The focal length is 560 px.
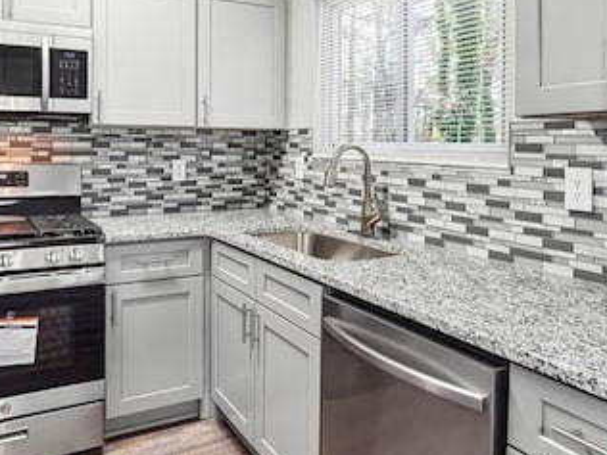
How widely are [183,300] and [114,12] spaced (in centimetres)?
141

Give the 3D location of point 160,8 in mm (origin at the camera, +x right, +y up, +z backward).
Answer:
(-716, 1092, -2627)

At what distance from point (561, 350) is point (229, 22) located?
2.32 metres

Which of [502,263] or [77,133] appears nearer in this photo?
[502,263]

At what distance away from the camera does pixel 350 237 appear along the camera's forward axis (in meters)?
2.50

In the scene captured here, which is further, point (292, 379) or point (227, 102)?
point (227, 102)

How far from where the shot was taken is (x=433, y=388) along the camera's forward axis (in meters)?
1.34

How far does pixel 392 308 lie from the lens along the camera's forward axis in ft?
4.82

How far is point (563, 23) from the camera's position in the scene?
4.51 feet

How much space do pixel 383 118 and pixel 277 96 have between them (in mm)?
751

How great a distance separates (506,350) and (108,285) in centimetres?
175

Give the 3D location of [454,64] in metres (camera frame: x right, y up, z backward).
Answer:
(0.59, 0.65, -2.19)

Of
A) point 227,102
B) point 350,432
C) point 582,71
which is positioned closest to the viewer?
point 582,71

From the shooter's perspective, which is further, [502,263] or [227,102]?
[227,102]

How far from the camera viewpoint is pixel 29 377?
2197 millimetres

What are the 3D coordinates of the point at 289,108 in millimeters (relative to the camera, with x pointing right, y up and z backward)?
(-88, 679, -3095)

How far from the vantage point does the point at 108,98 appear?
8.37 ft

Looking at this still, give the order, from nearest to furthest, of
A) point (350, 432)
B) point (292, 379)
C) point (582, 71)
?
point (582, 71) → point (350, 432) → point (292, 379)

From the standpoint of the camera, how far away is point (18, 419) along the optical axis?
7.20ft

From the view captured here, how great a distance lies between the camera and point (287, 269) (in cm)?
197

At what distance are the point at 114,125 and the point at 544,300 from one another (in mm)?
2010

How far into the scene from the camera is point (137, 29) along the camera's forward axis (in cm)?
258

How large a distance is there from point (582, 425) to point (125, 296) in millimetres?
1870
